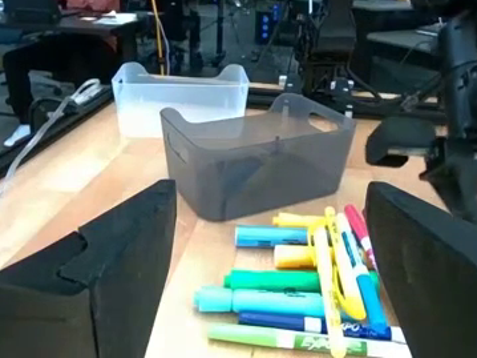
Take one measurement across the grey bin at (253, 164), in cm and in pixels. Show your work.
Actual size: about 19.9 cm
Edge pixels: (168, 167), (350, 145)
Apparent size = sqrt((350 - 168)^2 + (167 - 145)^2) = 183 px
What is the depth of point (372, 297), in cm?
29.9
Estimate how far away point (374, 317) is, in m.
0.28
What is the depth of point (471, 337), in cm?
6.6
